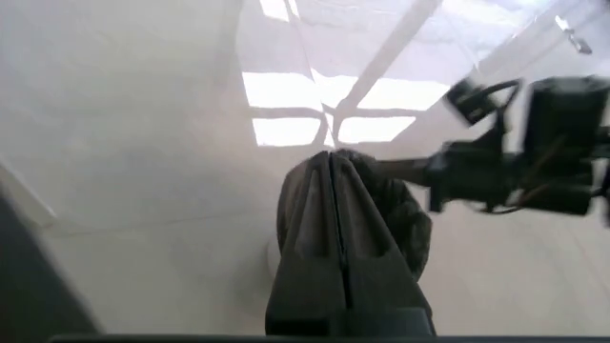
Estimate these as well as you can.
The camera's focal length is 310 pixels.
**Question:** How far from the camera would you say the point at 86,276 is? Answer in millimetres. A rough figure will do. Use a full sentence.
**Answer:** The camera is separated from the point at 86,276 by 563 mm.

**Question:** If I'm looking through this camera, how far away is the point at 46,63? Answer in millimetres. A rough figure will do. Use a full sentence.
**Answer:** In camera coordinates, the point at 46,63 has a depth of 695 mm.

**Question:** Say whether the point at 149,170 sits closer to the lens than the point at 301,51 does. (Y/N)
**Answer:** Y

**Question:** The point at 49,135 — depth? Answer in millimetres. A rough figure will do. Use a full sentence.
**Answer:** The camera sees the point at 49,135 at a depth of 637 mm.

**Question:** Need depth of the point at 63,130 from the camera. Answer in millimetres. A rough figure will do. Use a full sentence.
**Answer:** Looking through the camera, the point at 63,130 is about 650 mm away.

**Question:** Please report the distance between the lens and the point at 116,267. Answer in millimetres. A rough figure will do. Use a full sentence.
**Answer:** From the viewpoint of this photo, the point at 116,267 is 585 mm away.

